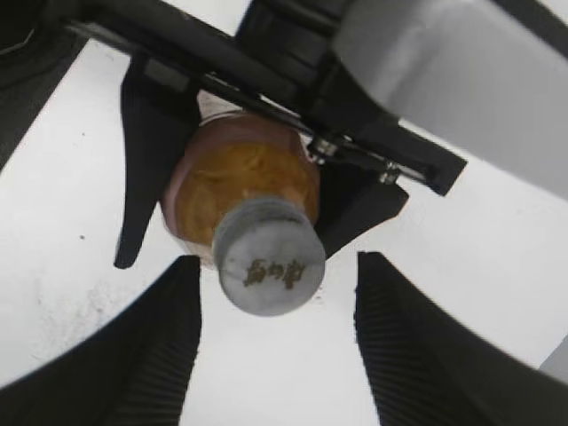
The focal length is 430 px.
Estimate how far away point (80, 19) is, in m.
0.12
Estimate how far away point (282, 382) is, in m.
0.40
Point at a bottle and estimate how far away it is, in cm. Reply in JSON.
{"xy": [247, 235], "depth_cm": 11.0}
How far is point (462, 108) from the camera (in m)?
0.08
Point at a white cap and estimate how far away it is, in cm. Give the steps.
Pixel: (269, 253)
Edges: (240, 203), (293, 309)
Size in the image = √((293 − 240)² + (309 − 203)²) = 119 px
Actual size ≈ 3.3 cm
Depth = focal length × actual size ÷ size in the image = 430 × 3.3 ÷ 119 = 11.9 cm
